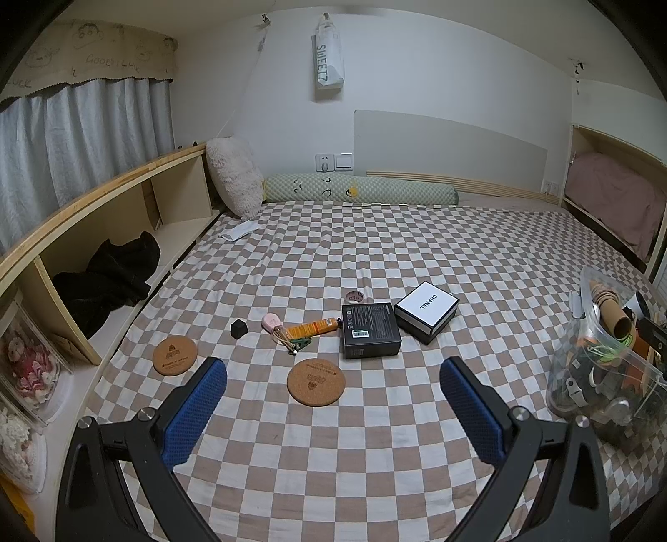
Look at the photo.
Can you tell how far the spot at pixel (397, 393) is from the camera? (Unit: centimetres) Looks like 38.7 centimetres.
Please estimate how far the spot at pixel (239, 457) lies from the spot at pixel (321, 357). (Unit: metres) Looks like 0.232 metres.
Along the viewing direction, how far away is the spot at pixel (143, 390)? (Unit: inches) Somewhere near 13.3 inches.
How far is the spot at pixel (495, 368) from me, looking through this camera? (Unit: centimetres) Somewhere near 39.5 centimetres.
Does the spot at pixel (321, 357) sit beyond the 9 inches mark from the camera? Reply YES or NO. YES
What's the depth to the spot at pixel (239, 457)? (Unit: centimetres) The depth is 28.4 centimetres.
